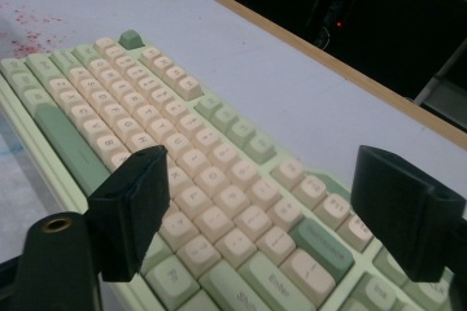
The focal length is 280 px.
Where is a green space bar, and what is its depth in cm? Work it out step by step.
Location: (84, 165)
Opposite edges: (59, 154), (82, 138)
Span in pixels = √((82 - 59)² + (154 - 138)²) = 28 px
Physical span ≈ 1.7 cm
Distance from the camera = focal length × physical span / span in pixels = 280 × 1.7 / 28 = 17.0 cm
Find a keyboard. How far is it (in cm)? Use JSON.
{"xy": [263, 245], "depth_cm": 15.8}
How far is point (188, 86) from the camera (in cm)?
23.7
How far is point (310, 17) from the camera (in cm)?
169.5
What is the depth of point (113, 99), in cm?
21.7
